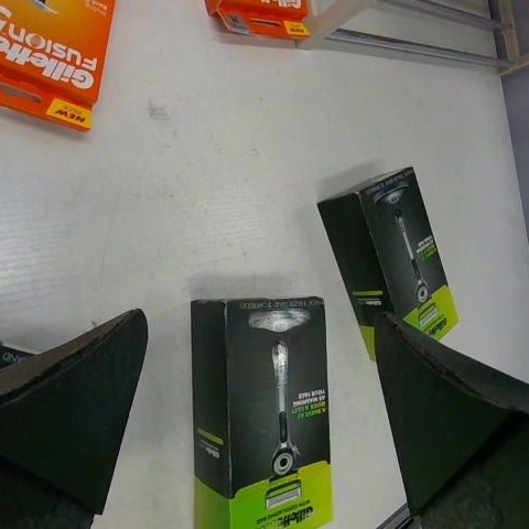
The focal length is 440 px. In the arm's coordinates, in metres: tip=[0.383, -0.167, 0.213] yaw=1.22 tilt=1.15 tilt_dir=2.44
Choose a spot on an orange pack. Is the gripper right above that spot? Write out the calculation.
Orange pack: pixel (28, 55)
Where the gripper would land: (102, 323)
Error right in the picture ≈ -0.065 m
Error up in the picture ≈ 0.161 m
Picture right, in the arm's axes = (cos(yaw), sin(yaw)) = (cos(1.22), sin(1.22)) = (0.344, 0.939)
Picture up, in the arm's axes = (-sin(yaw), cos(yaw)) = (-0.939, 0.344)
Move = error right × picture right + error up × picture up = -0.065 × (0.344, 0.939) + 0.161 × (-0.939, 0.344) = (-0.174, -0.006) m
Goal = tip + move = (0.383, -0.167) + (-0.174, -0.006) = (0.209, -0.173) m
Length of the move = √((-0.174)² + (-0.006)²) = 0.174 m
Lined up (within 0.02 m)? 0.174 ≥ 0.02, so no
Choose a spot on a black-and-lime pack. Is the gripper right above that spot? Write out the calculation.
Black-and-lime pack: pixel (260, 360)
Where the gripper would land: (102, 323)
Error right in the picture ≈ 0.099 m
Error up in the picture ≈ -0.026 m
Picture right, in the arm's axes = (cos(yaw), sin(yaw)) = (cos(1.22), sin(1.22)) = (0.344, 0.939)
Picture up, in the arm's axes = (-sin(yaw), cos(yaw)) = (-0.939, 0.344)
Move = error right × picture right + error up × picture up = 0.099 × (0.344, 0.939) + (-0.026) × (-0.939, 0.344) = (0.058, 0.084) m
Goal = tip + move = (0.383, -0.167) + (0.058, 0.084) = (0.441, -0.083) m
Length of the move = √(0.058² + 0.084²) = 0.102 m
Lined up (within 0.02 m)? 0.102 ≥ 0.02, so no
